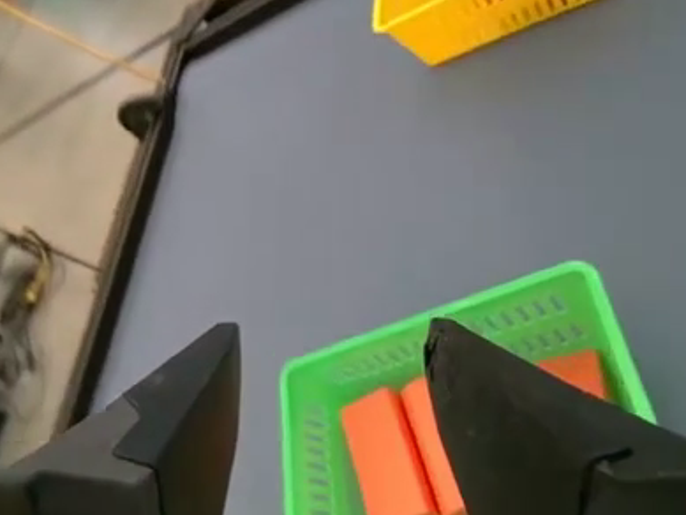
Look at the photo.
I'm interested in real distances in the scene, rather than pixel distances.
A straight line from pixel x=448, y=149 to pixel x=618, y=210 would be 11 cm long.
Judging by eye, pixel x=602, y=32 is 34 cm from the camera.
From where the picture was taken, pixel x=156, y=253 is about 51 cm away.
